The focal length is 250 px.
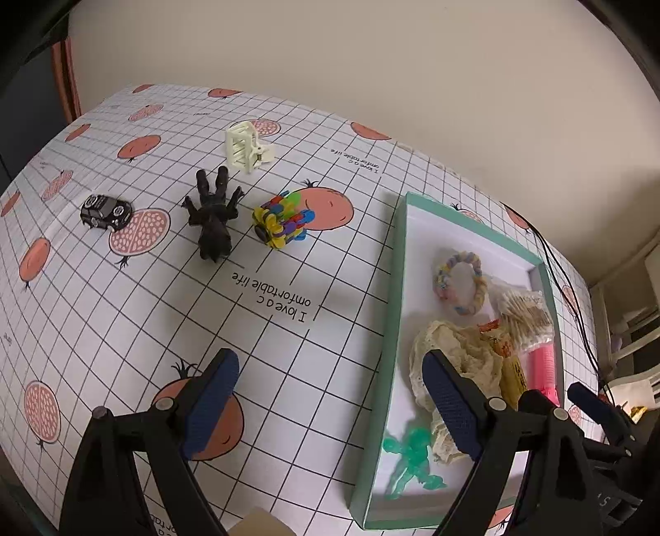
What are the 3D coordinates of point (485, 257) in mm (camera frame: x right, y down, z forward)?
(189, -31, 262)

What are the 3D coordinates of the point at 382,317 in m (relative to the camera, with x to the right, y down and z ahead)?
(0.044, 0.028, 0.202)

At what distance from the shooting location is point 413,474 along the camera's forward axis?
142mm

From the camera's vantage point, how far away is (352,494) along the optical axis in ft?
0.432

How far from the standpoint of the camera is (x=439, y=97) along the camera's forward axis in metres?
0.303

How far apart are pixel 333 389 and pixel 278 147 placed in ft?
0.916

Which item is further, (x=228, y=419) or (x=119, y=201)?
(x=119, y=201)

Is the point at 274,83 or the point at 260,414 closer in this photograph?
the point at 260,414

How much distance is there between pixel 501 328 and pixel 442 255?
0.097 metres

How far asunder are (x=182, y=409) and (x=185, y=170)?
0.269 m

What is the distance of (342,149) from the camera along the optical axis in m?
0.305

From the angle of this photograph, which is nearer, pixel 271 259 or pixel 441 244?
pixel 271 259

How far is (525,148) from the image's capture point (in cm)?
29.3

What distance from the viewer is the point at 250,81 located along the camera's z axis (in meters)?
0.353

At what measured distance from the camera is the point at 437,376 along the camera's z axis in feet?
0.309

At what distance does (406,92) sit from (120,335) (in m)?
0.496

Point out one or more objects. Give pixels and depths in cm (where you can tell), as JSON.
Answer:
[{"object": "multicoloured toy", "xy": [283, 220], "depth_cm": 18.7}, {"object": "small black car", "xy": [105, 211]}, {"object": "teal-rimmed white tray", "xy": [396, 264], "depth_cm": 21.3}, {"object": "green figurine", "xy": [411, 458], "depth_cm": 14.8}, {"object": "cream hair clip", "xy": [246, 148], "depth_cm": 21.8}]

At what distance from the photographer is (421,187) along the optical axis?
0.988ft
